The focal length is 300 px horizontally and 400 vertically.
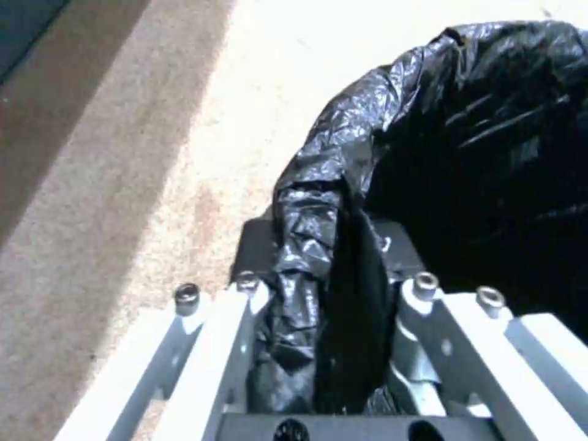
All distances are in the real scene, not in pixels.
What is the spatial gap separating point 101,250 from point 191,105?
0.612 ft

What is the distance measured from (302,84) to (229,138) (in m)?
0.137

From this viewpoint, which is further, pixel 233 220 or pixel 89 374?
pixel 233 220

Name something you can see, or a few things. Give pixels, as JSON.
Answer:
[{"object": "crinkled black bag", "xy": [331, 257]}]

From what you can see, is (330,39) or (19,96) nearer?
(19,96)

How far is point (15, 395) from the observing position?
27.4 cm

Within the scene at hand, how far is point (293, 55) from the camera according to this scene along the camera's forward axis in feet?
1.600

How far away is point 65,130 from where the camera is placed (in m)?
0.382

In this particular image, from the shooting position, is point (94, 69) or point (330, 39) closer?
point (94, 69)

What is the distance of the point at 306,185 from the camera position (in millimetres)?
119

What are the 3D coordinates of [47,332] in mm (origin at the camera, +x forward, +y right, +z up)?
(296, -244, -84)

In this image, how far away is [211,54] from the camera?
0.465 meters

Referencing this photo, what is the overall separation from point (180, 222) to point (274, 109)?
0.600 ft

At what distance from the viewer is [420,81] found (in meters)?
0.155

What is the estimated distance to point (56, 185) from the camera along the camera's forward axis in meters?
0.355

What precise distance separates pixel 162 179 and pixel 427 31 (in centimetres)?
50.2

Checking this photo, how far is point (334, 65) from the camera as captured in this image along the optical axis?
0.490 metres

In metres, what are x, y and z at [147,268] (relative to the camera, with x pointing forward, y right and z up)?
(0.337, -0.164, -0.041)
